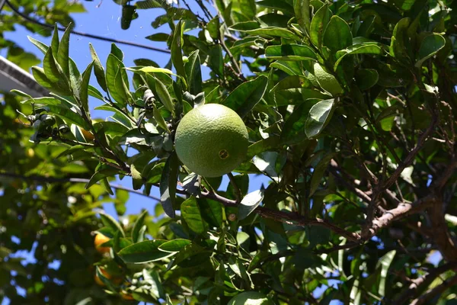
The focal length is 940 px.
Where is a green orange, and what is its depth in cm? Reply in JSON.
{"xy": [212, 140], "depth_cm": 89.7}
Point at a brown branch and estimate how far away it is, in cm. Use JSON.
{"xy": [286, 216], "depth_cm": 103.8}
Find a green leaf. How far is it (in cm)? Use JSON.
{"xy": [169, 184], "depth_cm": 94.6}
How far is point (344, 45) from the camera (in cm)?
100.5
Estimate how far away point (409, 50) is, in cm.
104.4
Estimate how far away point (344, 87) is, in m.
1.024
